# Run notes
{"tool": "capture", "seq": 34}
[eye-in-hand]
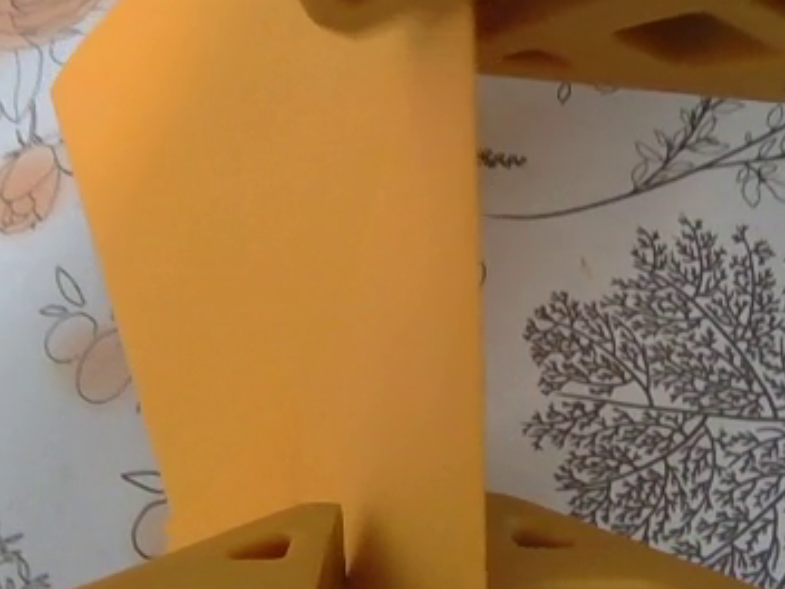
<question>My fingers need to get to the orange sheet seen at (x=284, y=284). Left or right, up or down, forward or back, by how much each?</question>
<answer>0.015 m left, 0.013 m up and 0.032 m forward in the gripper frame.</answer>
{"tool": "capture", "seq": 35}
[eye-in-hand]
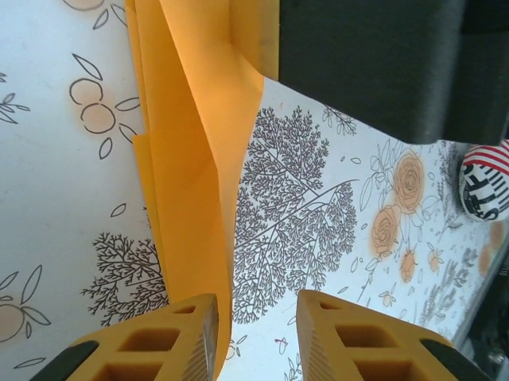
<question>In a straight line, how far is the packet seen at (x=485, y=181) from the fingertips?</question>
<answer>Something like 0.213 m.</answer>
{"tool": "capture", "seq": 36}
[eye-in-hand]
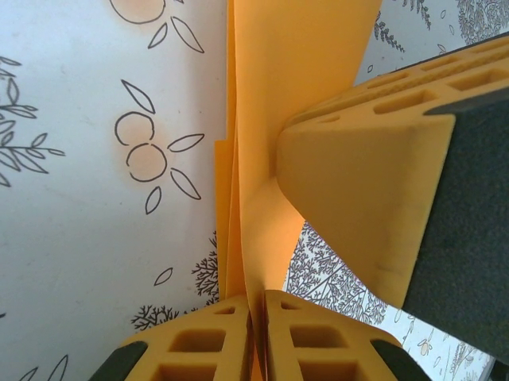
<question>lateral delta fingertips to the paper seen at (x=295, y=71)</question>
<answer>My estimate is 0.010 m right.</answer>
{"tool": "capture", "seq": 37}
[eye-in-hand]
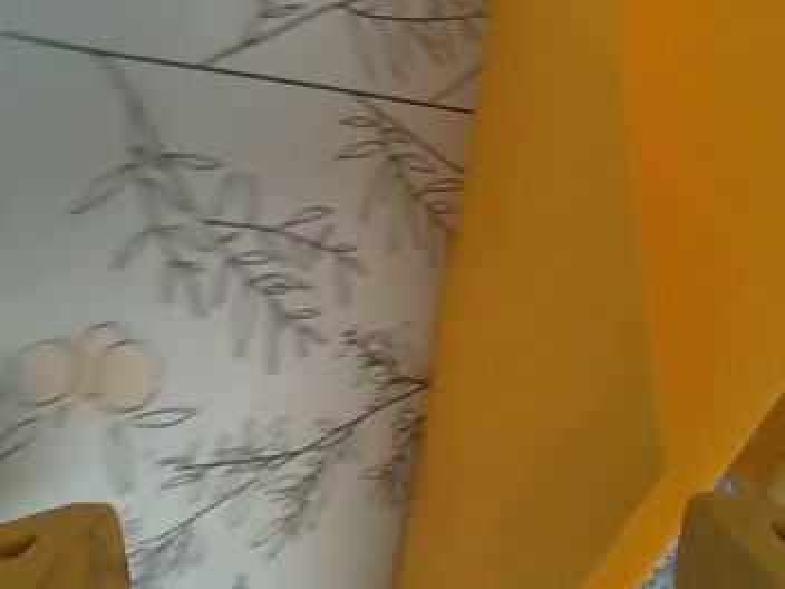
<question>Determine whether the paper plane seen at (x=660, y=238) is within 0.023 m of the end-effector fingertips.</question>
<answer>no</answer>
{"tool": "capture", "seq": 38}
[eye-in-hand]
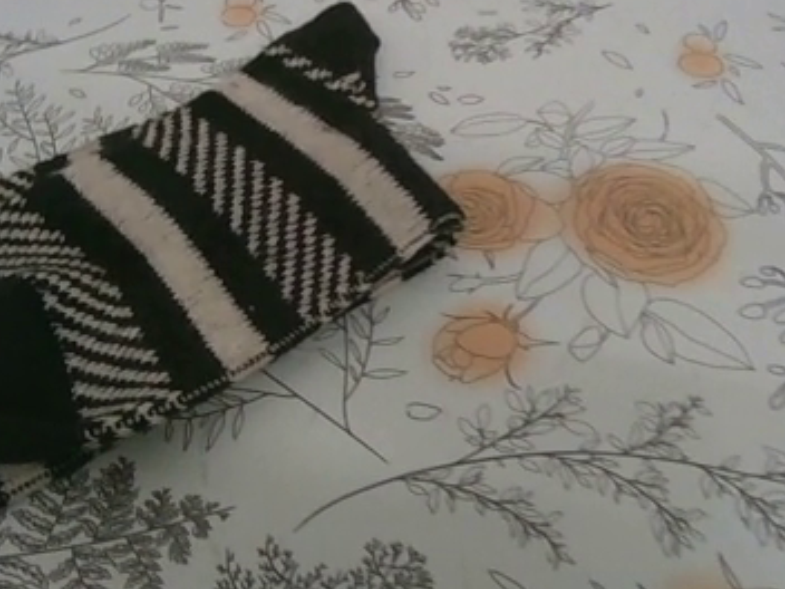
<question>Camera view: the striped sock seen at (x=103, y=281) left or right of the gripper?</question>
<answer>Going by the photo, left.</answer>
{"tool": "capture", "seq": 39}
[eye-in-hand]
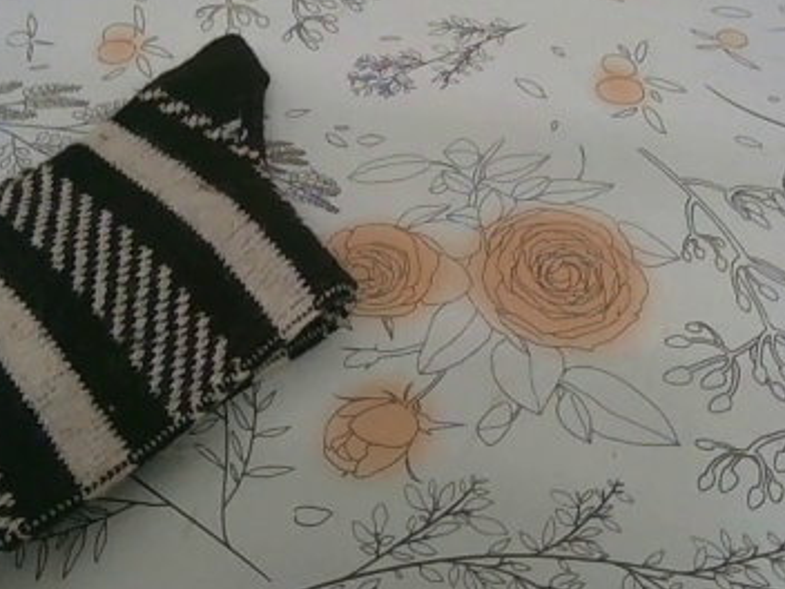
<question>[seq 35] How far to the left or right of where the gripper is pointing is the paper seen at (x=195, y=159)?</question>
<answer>Something like 0.021 m left.</answer>
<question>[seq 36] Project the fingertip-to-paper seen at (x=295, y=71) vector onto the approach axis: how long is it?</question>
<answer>Close to 0.023 m.</answer>
